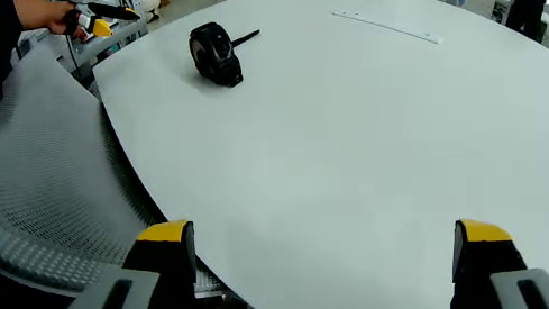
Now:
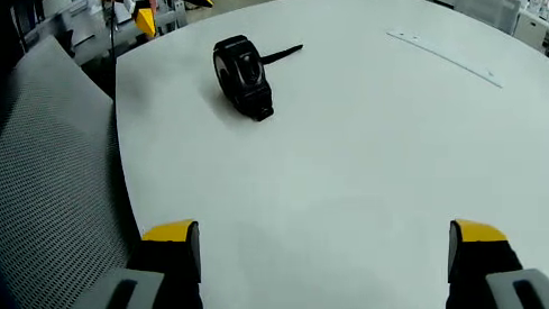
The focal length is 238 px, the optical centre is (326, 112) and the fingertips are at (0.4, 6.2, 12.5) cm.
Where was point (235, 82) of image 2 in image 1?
[211, 57]
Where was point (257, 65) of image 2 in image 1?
[227, 43]
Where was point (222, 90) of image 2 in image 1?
[197, 69]
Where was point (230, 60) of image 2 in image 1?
[206, 40]
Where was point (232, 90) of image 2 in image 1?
[208, 63]
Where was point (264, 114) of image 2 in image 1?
[236, 81]
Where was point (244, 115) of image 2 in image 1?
[218, 84]
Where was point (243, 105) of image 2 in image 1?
[217, 74]
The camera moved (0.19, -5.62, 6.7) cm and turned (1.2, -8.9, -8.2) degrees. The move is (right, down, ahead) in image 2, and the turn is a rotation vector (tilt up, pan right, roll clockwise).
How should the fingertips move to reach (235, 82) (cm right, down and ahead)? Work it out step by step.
In image 1: (211, 57)
Lens distortion: too large to triangulate
Estimated depth ≈ 25.7 cm
Right of the camera ≈ -10.5 cm
Down from the camera ≈ -3.4 cm
Offset = (right, down, depth) - fingertips = (-10.5, -3.4, 25.7) - (0.4, 6.2, 12.5) = (-10.9, -9.6, 13.2) cm
Would the fingertips close on that exact spot? no
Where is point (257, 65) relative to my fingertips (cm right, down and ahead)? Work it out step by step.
In image 1: (227, 43)
Lens distortion: too large to triangulate
Estimated depth ≈ 26.2 cm
Right of the camera ≈ -7.9 cm
Down from the camera ≈ -5.4 cm
Offset = (right, down, depth) - fingertips = (-7.9, -5.4, 26.2) - (0.4, 6.2, 12.5) = (-8.3, -11.6, 13.7) cm
Would the fingertips close on that exact spot? no
